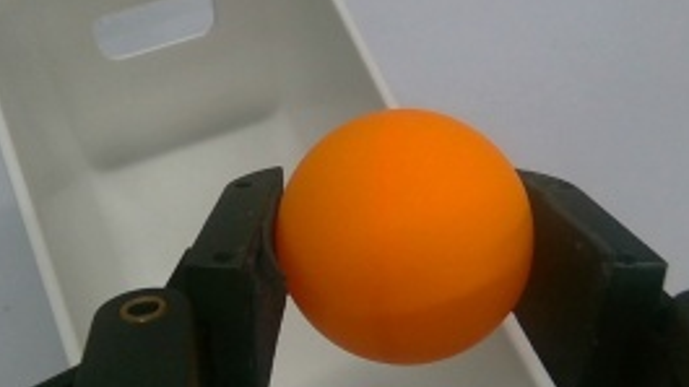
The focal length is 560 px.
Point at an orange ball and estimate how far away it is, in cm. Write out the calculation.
Position in the image: (404, 222)
Opposite edges: (276, 236), (531, 236)
Size in the image = 531 - 276 = 255 px
Actual size ~ 4.1 cm
Depth = focal length * actual size / size in the image = 560 * 4.1 / 255 = 9.0 cm
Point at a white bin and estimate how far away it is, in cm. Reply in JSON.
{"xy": [170, 58], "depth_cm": 20.3}
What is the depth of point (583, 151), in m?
0.27
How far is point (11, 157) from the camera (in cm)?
13.4
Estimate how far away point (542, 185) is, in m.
0.10
